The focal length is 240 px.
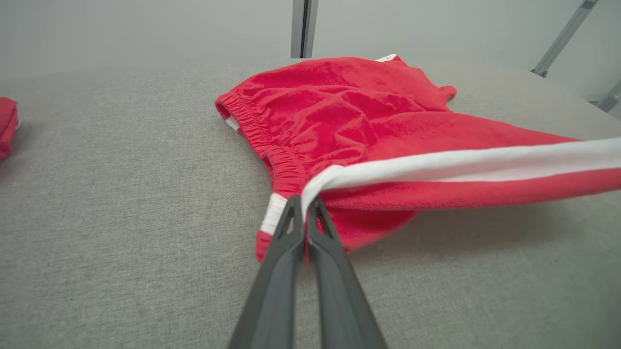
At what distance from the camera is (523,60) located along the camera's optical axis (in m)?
0.916

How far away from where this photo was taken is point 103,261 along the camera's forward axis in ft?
0.483

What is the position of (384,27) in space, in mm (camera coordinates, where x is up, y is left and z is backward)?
(477, -221, -706)

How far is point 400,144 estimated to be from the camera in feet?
0.704

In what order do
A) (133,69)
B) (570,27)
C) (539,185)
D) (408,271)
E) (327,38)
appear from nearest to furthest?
1. (539,185)
2. (408,271)
3. (133,69)
4. (327,38)
5. (570,27)

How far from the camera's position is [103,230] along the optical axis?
159 millimetres

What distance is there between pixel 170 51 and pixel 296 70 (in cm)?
54.2

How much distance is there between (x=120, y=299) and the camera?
0.448 ft

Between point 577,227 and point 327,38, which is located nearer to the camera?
point 577,227

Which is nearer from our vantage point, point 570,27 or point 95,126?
point 95,126

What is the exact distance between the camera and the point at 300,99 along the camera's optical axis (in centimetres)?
22.5

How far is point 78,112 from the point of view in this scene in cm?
23.9

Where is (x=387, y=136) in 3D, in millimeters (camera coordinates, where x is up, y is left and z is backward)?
(46, -73, -227)

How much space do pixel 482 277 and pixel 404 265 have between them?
0.060m

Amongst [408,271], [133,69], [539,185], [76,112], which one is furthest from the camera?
[133,69]

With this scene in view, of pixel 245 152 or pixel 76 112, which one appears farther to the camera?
pixel 76 112

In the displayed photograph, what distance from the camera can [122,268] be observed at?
146mm

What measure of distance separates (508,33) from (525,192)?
1.044 metres

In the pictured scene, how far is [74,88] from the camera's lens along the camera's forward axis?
0.903 ft

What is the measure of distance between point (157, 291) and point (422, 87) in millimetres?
339

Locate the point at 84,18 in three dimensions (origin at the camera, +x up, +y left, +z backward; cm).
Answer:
(38.5, 52.3, -50.9)

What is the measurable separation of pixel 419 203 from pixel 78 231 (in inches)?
8.72

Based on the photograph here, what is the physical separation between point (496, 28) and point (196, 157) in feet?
3.524
